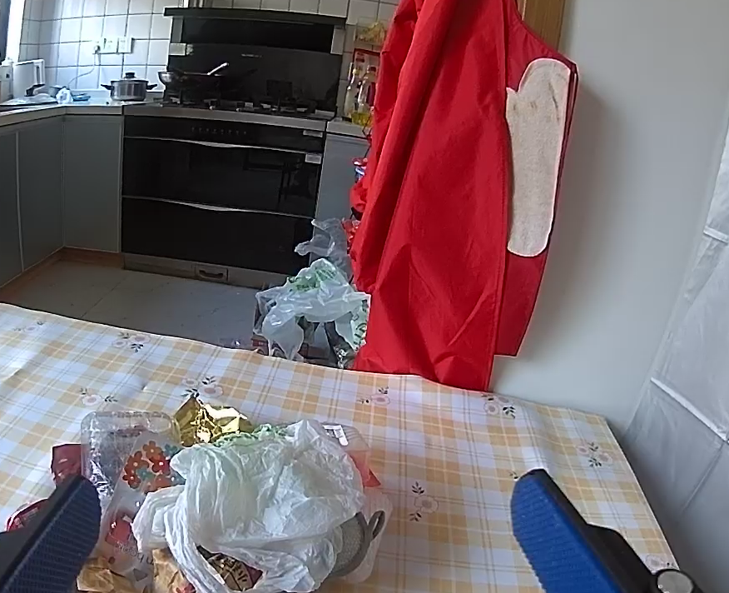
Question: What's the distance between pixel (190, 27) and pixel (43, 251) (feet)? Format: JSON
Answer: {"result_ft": 4.3}

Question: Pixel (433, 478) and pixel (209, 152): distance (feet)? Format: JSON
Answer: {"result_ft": 5.9}

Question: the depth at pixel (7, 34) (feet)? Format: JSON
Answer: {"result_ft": 6.8}

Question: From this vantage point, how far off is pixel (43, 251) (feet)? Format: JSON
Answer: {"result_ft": 6.5}

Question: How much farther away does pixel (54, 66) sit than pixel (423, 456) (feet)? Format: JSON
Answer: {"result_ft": 5.5}

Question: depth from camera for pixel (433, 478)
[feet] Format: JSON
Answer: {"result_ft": 2.1}

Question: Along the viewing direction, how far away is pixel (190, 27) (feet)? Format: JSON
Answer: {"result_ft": 7.3}

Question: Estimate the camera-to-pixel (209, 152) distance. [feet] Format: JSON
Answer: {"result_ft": 6.7}

